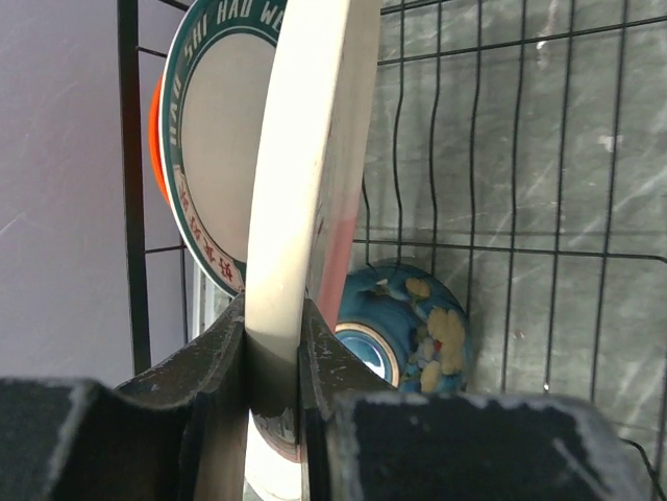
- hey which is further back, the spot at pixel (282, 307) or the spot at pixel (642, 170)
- I think the spot at pixel (642, 170).
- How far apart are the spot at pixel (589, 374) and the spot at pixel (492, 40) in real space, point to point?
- That's roughly 9.4 in.
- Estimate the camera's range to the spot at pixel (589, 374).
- The camera is 12.5 in from the spot at pixel (589, 374).
